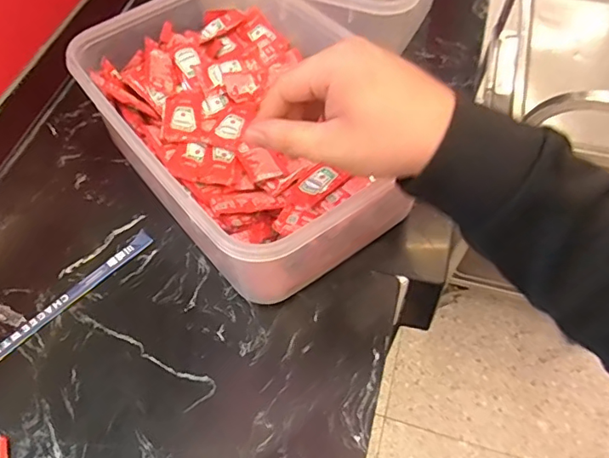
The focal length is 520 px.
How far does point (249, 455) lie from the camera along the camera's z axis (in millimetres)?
401

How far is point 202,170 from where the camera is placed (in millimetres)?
479

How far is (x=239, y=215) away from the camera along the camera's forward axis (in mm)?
449

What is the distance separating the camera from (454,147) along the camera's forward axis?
1.151 ft

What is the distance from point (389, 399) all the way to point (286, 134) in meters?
1.409

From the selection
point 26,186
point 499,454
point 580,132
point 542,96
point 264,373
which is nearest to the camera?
point 264,373

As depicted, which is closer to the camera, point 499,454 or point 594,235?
point 594,235

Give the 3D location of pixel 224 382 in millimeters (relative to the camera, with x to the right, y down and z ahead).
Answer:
(-70, 133, 436)

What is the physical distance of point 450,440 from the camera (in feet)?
5.022

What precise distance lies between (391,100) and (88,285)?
330 millimetres

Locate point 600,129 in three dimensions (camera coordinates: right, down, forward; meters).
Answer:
(0.594, -0.198, 1.158)

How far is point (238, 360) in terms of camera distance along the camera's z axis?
1.472 ft

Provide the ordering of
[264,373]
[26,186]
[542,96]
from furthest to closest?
[542,96], [26,186], [264,373]

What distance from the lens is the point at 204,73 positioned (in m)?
0.553

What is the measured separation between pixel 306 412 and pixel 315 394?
0.017 m

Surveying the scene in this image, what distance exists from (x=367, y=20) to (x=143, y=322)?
0.412m

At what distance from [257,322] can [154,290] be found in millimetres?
104

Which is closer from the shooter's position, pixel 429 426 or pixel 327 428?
pixel 327 428

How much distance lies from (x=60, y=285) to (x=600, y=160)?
1106 mm

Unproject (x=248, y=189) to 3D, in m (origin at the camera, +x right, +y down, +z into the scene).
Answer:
(-0.052, -0.035, 0.468)

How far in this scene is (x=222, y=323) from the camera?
46.7 centimetres

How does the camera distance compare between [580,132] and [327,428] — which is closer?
[327,428]

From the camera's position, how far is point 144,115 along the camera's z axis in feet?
1.707
